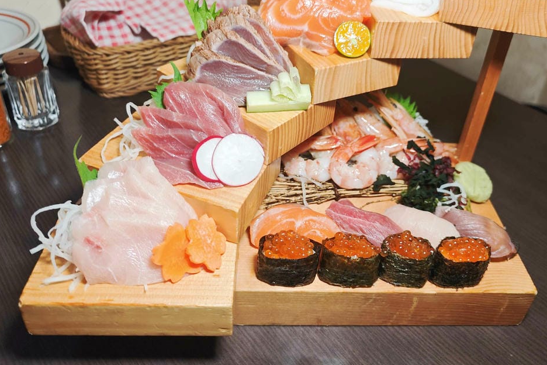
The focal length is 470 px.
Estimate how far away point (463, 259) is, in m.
0.357
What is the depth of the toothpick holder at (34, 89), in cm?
56.5
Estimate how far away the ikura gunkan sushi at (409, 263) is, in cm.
36.7
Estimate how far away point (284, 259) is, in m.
0.344
